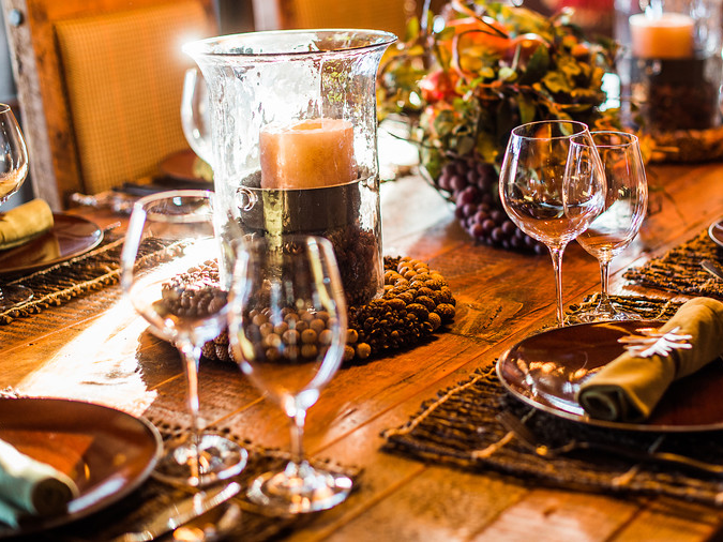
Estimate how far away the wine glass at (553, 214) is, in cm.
113.9
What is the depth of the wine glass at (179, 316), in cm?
89.9
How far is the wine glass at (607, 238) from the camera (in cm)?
115.0
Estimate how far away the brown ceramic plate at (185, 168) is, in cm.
182.2
